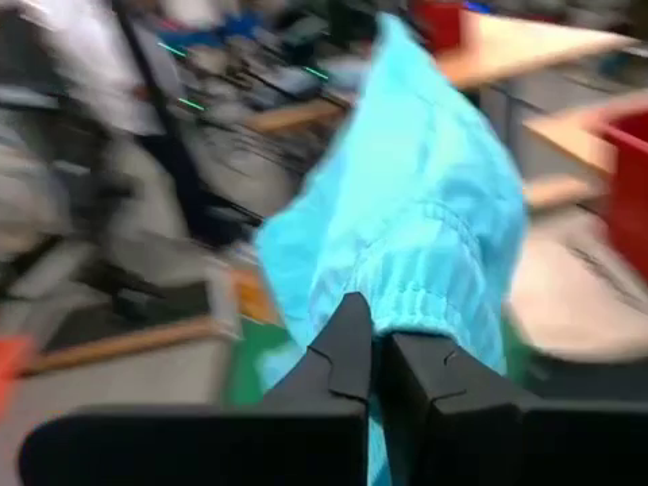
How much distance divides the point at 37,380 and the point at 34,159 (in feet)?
3.856

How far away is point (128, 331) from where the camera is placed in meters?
2.539

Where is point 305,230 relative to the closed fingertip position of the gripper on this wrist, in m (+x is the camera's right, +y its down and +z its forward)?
(-0.019, -0.024, 0.074)

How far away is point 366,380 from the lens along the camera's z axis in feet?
0.210

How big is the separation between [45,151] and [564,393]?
2559 millimetres

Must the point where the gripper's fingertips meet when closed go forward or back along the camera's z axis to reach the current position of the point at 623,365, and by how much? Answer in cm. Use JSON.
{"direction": "forward", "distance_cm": 42.7}

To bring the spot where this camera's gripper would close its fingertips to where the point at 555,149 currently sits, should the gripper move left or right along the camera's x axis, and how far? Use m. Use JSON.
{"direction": "right", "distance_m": 0.587}

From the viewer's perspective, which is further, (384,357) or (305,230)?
(305,230)

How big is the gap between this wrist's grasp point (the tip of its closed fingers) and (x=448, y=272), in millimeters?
23

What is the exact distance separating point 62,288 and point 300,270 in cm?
353.5

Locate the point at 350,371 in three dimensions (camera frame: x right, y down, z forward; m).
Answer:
(0.004, 0.019, 0.065)

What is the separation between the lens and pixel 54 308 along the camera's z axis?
2998 mm

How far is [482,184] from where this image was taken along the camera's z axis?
13.2 centimetres

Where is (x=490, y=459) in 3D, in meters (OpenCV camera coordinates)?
(0.018, 0.024, 0.047)

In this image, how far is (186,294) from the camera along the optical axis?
2.706m

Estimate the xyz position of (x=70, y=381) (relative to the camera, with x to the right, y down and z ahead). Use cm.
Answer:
(-132.2, 72.3, 228.4)

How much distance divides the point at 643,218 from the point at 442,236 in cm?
65.4

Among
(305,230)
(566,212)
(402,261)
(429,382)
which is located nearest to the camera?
(429,382)

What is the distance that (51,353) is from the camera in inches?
99.90

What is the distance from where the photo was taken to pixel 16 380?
2401mm

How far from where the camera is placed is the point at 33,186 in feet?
7.644

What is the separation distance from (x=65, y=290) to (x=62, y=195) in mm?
1060

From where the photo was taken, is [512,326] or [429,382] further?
[512,326]

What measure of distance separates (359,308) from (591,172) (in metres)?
1.088

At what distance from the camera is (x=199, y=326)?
2396mm

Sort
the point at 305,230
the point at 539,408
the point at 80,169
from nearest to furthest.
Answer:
the point at 539,408 < the point at 305,230 < the point at 80,169

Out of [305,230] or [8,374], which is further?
[8,374]
